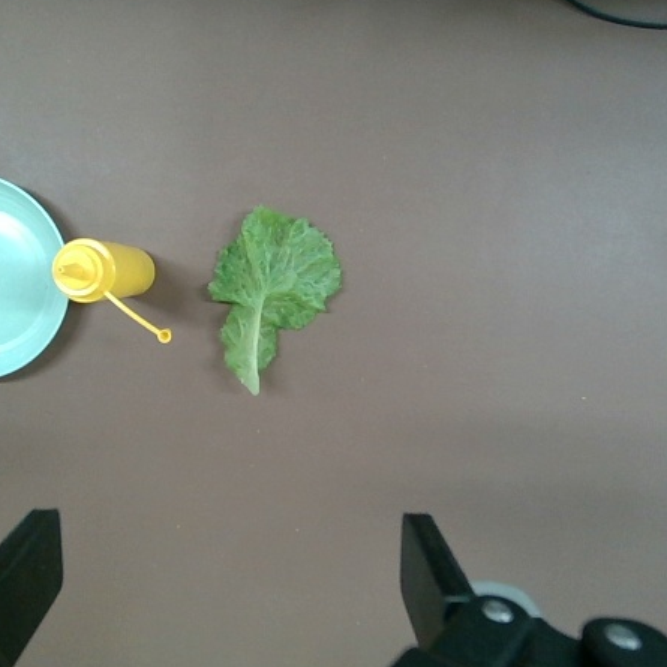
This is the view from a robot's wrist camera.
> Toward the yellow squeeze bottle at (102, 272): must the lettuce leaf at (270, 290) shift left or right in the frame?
left
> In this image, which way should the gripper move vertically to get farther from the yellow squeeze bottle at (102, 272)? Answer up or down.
down
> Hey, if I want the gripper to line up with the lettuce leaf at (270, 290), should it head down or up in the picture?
up
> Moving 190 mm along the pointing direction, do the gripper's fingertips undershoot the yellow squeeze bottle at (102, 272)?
Yes.
